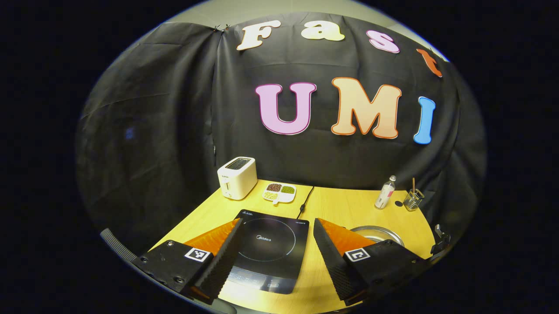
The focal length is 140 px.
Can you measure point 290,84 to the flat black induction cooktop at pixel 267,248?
71.2 centimeters

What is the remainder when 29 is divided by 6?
The remainder is 5, because 6 times 4 is 24 and 29 minus 24 is 5.

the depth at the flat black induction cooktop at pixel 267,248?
31.4 centimeters

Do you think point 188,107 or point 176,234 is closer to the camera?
Point 176,234

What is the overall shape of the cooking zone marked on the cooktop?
A circle

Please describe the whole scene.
Two black and orange gripper fingers reach over a light wooden table holding a black cooktop, a white toaster, a small sectioned tray and a bottle. Behind the table hangs a dark curtain with large colorful letters on it, and the wide lens gives the view a round edge.

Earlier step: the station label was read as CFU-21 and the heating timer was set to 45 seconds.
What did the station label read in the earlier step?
CFU-21

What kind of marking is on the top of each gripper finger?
A black and white square tag

